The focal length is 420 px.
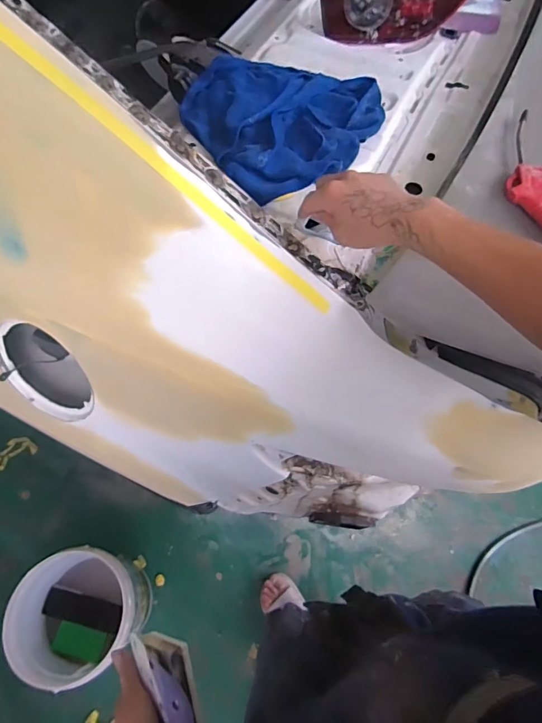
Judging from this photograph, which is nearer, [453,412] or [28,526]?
[453,412]

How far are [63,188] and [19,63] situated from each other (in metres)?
0.12

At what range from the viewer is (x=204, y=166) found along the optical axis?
479 millimetres

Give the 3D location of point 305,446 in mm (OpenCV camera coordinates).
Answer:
(46, 112, 552)

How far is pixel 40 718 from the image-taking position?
3.856 ft

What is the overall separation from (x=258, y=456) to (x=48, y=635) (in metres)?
0.96

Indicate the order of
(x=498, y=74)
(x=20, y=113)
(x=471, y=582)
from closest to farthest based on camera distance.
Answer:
(x=20, y=113) → (x=498, y=74) → (x=471, y=582)

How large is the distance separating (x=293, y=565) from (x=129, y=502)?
56.6 centimetres

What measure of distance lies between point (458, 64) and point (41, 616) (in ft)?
5.00

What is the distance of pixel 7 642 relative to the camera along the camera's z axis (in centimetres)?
97.0

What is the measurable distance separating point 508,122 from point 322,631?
2.273 feet

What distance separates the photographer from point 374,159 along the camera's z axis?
2.002 feet

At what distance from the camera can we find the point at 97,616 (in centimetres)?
109.2

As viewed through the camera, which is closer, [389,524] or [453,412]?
[453,412]

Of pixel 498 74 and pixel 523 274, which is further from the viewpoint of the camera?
pixel 498 74

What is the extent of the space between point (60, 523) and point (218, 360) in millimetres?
1173

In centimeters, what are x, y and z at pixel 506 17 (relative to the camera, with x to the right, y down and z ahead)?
(42.1, -61.5, 75.4)

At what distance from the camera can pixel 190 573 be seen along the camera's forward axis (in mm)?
1320

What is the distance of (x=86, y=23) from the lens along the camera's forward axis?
137.9cm

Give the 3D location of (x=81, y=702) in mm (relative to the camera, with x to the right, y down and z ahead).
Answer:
(-554, 995, 1232)

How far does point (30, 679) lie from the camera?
99.3 cm

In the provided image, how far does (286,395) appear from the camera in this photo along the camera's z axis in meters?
0.53

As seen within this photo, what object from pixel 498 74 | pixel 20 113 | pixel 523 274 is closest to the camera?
pixel 523 274
